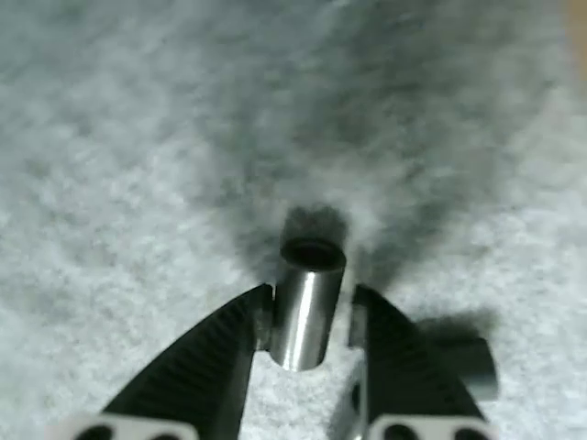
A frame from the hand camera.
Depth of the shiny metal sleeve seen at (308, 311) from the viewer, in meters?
Maybe 0.103 meters.

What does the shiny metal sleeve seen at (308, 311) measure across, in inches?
Somewhere near 0.6 inches.

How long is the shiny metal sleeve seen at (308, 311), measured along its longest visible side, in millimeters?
Probably 36 millimeters.

